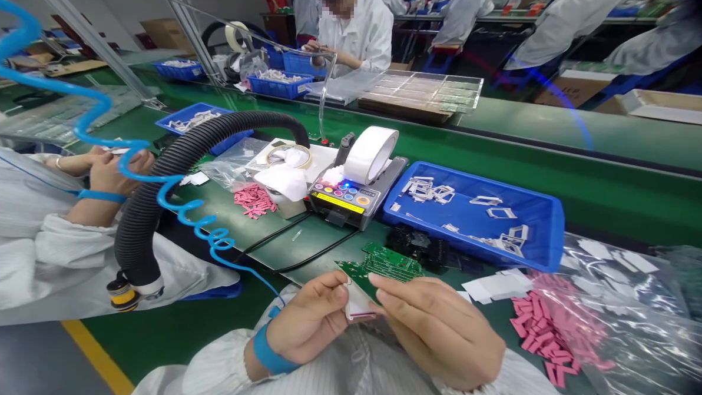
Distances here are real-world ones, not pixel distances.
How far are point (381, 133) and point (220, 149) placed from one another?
485 millimetres

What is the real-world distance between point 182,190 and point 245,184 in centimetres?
17.8

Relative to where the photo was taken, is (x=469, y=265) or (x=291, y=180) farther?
(x=469, y=265)

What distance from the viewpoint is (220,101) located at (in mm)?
868

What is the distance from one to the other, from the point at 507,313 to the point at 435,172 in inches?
12.62

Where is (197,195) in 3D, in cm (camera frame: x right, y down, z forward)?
(-38.7, -0.6, 40.3)

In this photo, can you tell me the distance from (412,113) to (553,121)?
0.450 meters

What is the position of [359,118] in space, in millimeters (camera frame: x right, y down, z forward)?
(31, -431, 757)

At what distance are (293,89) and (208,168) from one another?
565mm

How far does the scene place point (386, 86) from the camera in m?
0.745

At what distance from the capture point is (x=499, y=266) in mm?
364

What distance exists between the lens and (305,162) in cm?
32.1

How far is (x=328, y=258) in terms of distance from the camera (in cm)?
33.6

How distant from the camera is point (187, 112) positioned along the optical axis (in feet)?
1.650

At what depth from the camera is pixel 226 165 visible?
1.203 feet

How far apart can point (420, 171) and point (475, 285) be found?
0.281m

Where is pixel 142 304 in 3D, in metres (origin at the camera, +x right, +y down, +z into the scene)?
(-0.581, 0.404, 0.425)

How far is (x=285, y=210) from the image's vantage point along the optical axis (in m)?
0.335

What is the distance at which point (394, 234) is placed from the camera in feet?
1.179
